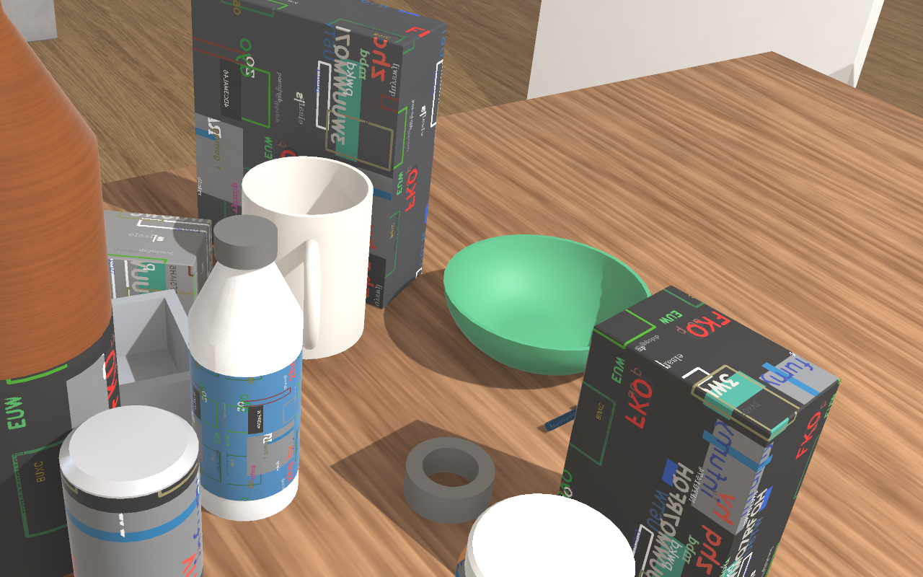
Going straight from the surface at <195, 360> to the bowl near <537, 298> covers 31.1 cm.
Looking at the box near <694, 436> and the bowl near <537, 298>, what sits nearer the lens is the box.
Weighing the surface at <195, 360> against the surface at <53, 341> for camera distance, the nearer is the surface at <53, 341>.
The surface at <463, 501> sits 57.5 cm from the camera.
The surface at <688, 105> is more remote from the camera than the surface at <593, 343> by 63.7 cm.
